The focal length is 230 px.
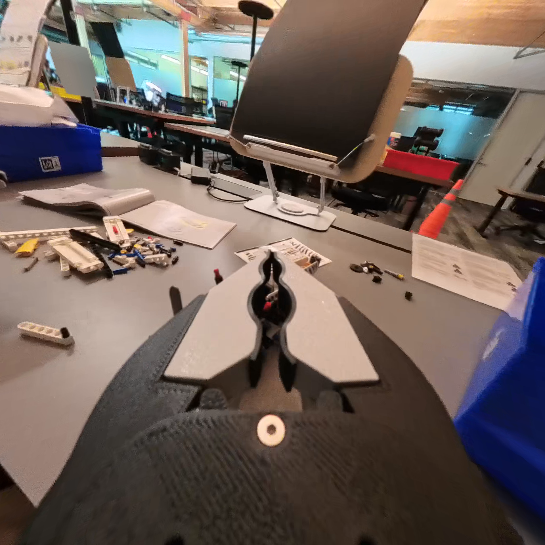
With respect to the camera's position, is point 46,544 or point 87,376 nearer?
point 46,544

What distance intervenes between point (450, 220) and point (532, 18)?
387.3cm

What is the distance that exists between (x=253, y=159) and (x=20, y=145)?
1674 millimetres

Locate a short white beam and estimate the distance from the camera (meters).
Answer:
(44,333), 0.199 meters

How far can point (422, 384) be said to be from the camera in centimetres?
6.3

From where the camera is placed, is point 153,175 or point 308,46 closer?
point 308,46

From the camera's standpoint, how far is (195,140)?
221.3 centimetres

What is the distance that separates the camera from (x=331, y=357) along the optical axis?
0.070 meters

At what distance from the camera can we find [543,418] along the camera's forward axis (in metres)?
0.144

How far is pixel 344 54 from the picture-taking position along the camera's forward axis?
44.6 cm

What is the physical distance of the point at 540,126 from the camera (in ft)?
16.115

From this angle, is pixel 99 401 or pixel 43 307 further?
pixel 43 307

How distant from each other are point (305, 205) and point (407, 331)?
476 mm

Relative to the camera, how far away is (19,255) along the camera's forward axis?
0.945 ft

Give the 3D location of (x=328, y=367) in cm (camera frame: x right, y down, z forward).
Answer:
(1.6, 2.8, 6.7)

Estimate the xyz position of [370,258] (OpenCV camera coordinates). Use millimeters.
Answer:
(195, -29, 456)

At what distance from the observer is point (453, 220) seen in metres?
3.988

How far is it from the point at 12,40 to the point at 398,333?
1.692 metres
